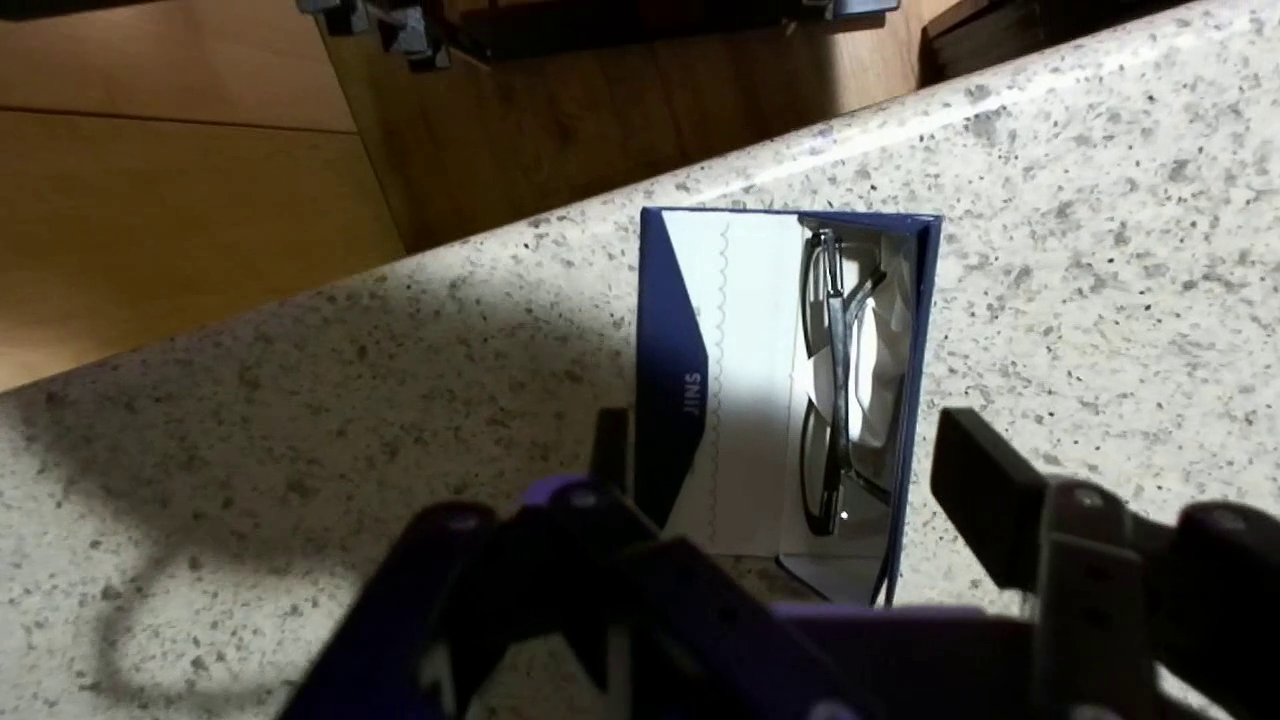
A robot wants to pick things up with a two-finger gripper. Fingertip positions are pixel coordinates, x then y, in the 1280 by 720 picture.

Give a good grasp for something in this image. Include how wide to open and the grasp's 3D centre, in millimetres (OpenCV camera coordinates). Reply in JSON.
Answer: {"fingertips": [[789, 399], [951, 406]], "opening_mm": 70, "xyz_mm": [97, 18, 321]}

